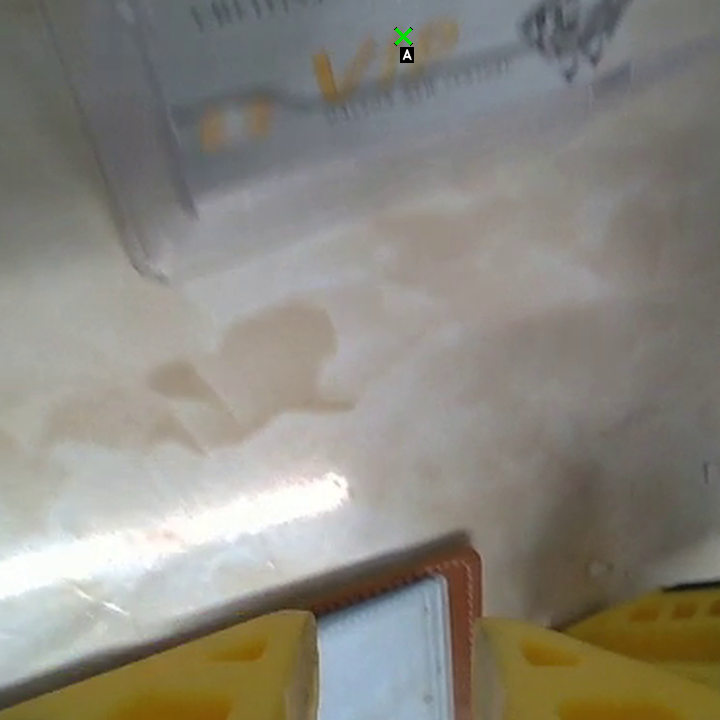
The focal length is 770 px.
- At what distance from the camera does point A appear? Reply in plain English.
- It's roughly 117 millimetres from the lens.
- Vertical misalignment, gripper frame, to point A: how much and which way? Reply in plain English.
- Point A is 67 millimetres up.
